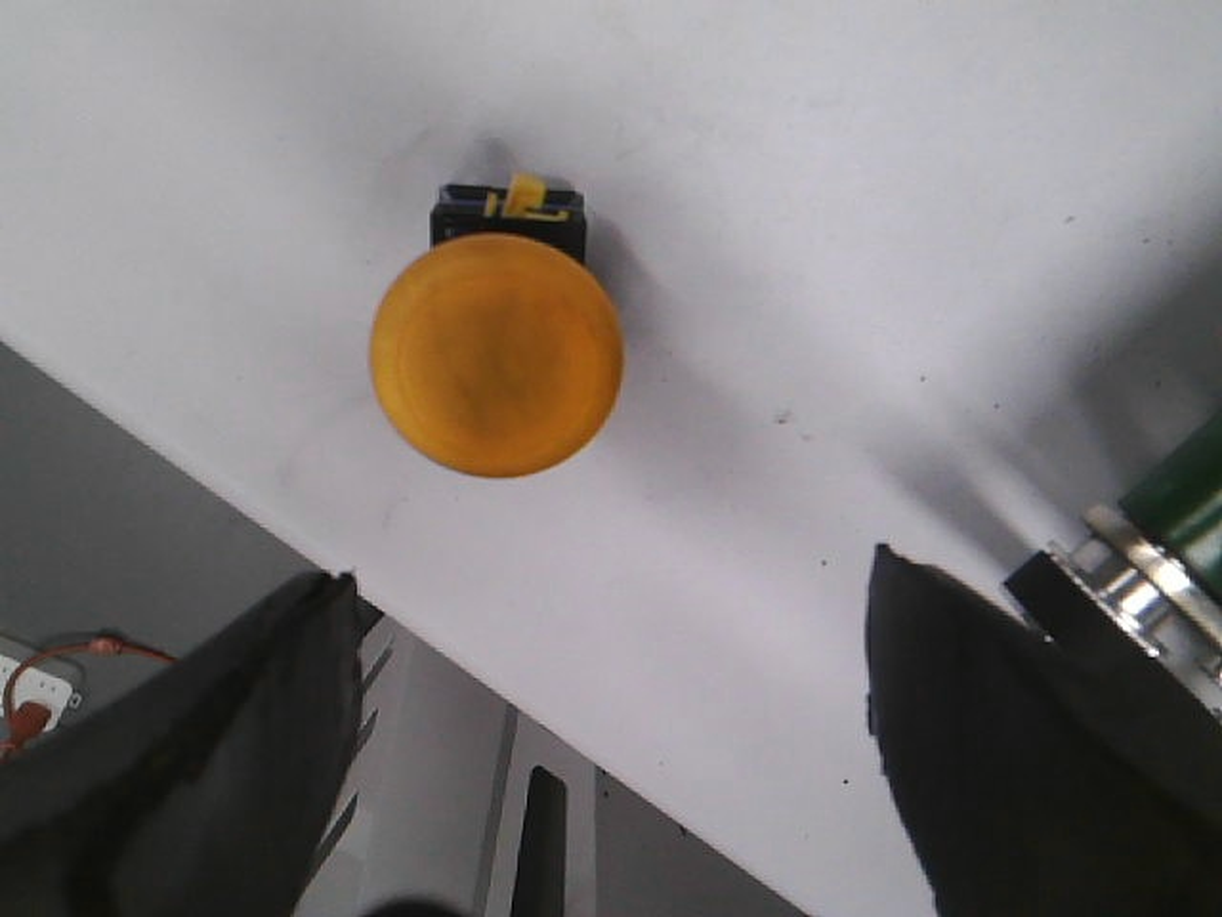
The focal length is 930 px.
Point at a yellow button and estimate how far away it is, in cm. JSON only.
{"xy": [499, 342], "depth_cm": 14.0}
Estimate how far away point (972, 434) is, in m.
0.234
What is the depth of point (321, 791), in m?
0.101
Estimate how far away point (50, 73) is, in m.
0.194
